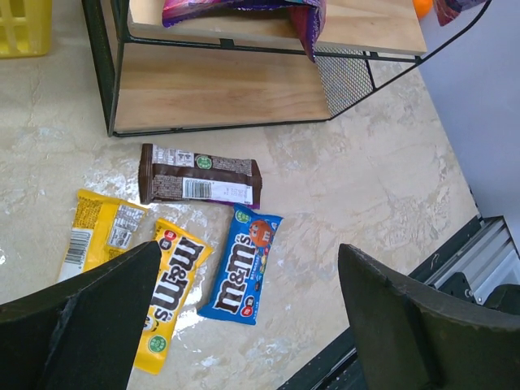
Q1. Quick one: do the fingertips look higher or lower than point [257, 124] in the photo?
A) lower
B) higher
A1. A) lower

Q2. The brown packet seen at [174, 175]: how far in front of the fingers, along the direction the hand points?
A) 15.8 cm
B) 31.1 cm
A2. A) 15.8 cm

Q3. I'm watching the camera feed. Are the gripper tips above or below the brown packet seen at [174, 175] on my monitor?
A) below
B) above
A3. A) below

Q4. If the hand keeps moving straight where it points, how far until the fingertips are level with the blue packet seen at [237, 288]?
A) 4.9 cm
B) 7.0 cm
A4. B) 7.0 cm

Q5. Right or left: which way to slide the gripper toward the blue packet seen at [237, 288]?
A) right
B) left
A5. B) left

